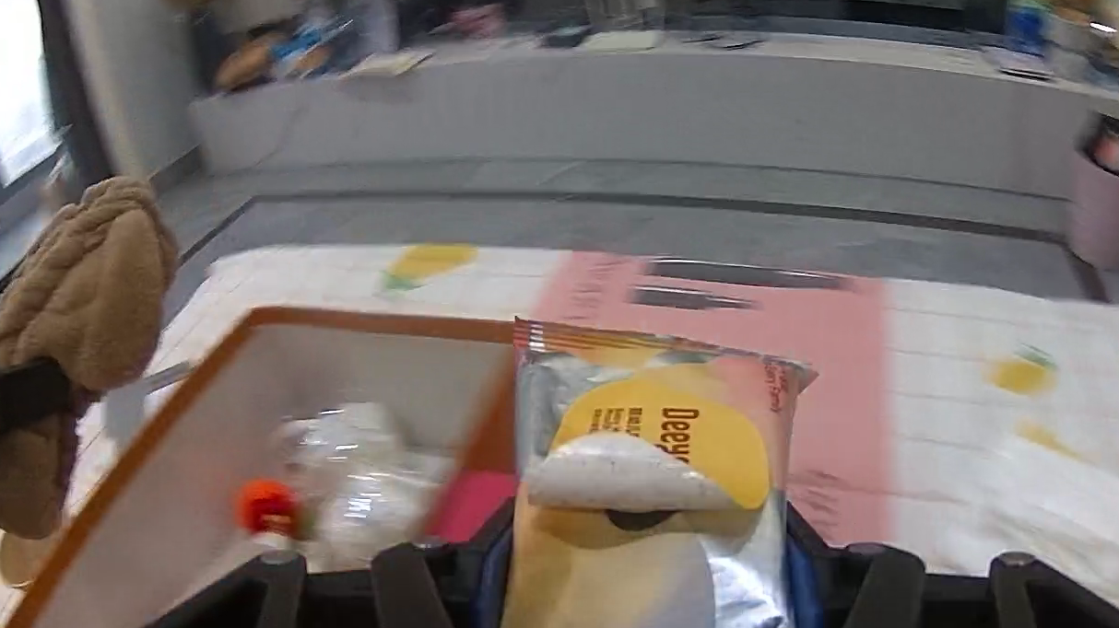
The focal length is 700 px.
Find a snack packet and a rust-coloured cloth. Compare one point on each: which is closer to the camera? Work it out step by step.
Snack packet: at (617, 609), depth ≈ 10.3 cm
Rust-coloured cloth: at (85, 301), depth ≈ 16.3 cm
Compare the depths: 10.3 < 16.3
Answer: snack packet
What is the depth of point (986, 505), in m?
0.364
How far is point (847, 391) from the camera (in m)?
0.476
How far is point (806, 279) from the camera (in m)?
0.580
